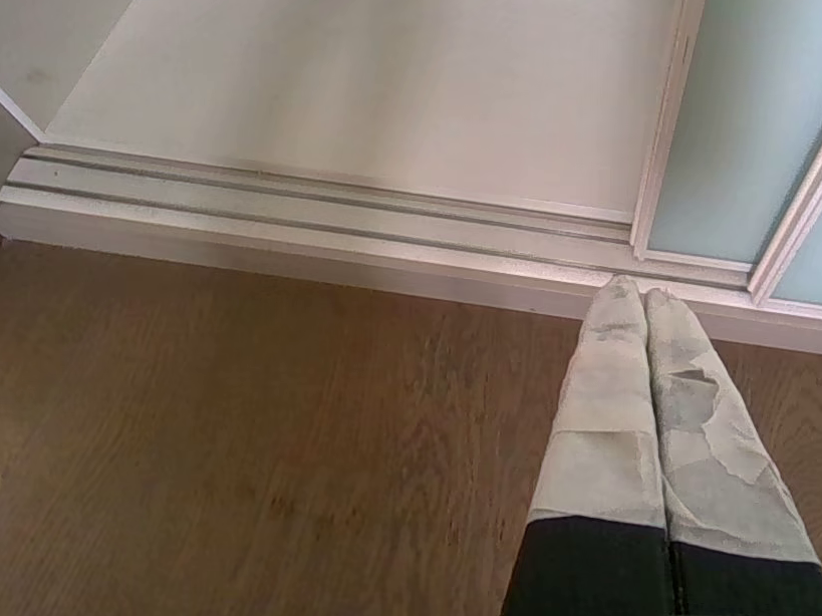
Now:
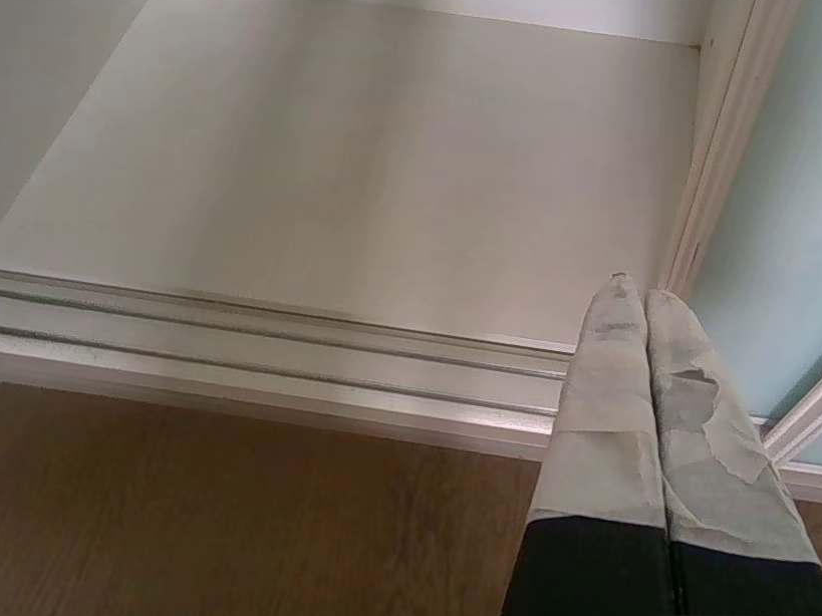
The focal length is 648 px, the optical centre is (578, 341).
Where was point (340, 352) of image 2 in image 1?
[371, 211]
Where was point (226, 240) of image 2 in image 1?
[266, 119]
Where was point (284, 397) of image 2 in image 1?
[322, 249]
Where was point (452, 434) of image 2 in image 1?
[471, 286]
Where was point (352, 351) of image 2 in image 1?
[382, 211]
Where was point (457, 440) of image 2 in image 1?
[475, 293]
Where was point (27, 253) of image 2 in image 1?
[87, 129]
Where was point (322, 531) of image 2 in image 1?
[356, 370]
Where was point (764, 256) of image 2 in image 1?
[742, 51]
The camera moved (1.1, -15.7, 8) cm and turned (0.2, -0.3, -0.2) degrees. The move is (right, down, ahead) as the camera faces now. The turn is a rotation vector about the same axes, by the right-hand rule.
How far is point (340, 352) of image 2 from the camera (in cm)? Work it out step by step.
Match in image 1: (371, 211)
Lens distortion: small
With the camera's turn undone = (371, 211) rotated by (-0.2, 0.3, 0.2) degrees = (375, 213)
Parallax in y = 213 - 352 = -139 px
Pixels from centre = 213 - 341 = -128 px
Depth = (focal length * move down - pixels from centre * move ahead) / parallax = (648 * (-15.7) - (-128) * 8) / (-139) = (-10173.6 - (-1024)) / (-139) = -9149.6 / (-139) = 65.8 cm
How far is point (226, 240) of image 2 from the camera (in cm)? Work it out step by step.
Match in image 1: (266, 119)
Lens distortion: small
With the camera's turn undone = (266, 119) rotated by (-0.2, 0.3, 0.2) degrees = (271, 121)
Parallax in y = 121 - 240 = -119 px
Pixels from centre = 121 - 341 = -220 px
Depth = (focal length * move down - pixels from centre * move ahead) / parallax = (648 * (-15.7) - (-220) * 8) / (-119) = (-10173.6 - (-1760)) / (-119) = -8413.6 / (-119) = 70.7 cm
